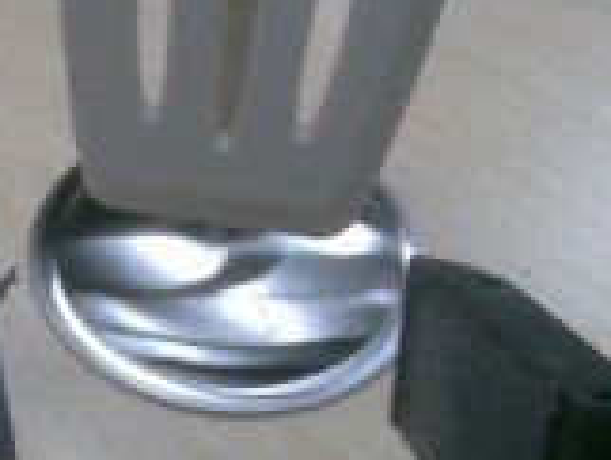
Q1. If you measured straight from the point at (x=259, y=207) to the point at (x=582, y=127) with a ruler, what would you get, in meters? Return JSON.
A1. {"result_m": 0.261}

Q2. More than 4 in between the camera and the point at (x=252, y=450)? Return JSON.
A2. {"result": true}

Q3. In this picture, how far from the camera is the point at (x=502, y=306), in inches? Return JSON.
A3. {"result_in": 3.6}

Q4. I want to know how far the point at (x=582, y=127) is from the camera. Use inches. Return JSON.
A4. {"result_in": 15.8}

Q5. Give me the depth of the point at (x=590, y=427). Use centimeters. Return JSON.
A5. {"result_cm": 7.4}

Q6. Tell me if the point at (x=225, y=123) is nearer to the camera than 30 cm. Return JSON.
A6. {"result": true}

